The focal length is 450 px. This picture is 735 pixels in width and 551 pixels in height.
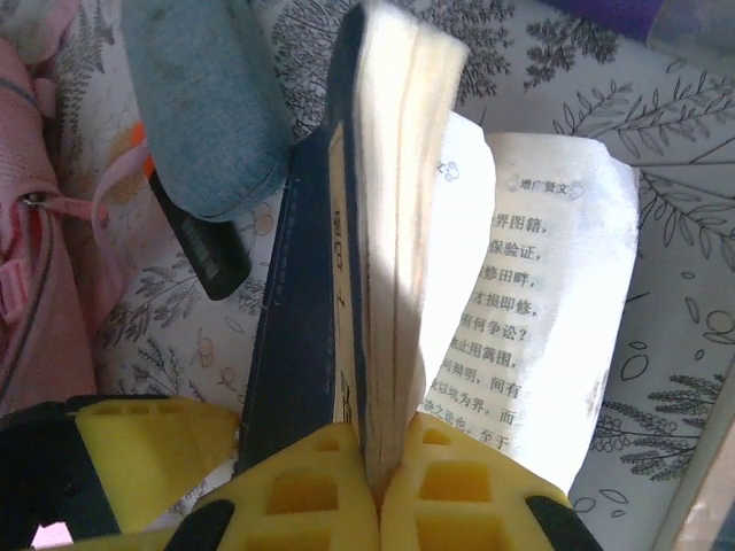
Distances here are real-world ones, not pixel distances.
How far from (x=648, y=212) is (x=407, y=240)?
0.093 meters

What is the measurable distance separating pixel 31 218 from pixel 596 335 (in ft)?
0.918

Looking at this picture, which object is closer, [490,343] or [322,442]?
[322,442]

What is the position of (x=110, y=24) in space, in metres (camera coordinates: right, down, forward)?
(-0.167, -0.160, 0.284)

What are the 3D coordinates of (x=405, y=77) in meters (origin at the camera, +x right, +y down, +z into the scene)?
(0.005, -0.028, 0.063)

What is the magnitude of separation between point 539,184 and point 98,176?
269 mm

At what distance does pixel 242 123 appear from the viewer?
167 millimetres

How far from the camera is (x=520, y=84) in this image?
0.479ft

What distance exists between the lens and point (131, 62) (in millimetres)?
203

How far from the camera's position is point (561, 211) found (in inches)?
4.53

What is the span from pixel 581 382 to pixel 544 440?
0.018 metres

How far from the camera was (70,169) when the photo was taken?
29.5 centimetres

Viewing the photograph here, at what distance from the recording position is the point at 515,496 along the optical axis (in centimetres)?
6.2

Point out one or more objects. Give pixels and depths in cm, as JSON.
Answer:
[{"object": "blue book", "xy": [304, 343], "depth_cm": 16.5}]

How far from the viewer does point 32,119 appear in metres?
0.273

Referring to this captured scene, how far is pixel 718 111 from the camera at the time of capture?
11.8cm

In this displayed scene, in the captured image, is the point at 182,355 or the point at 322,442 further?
the point at 182,355

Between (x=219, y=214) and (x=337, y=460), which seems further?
(x=219, y=214)
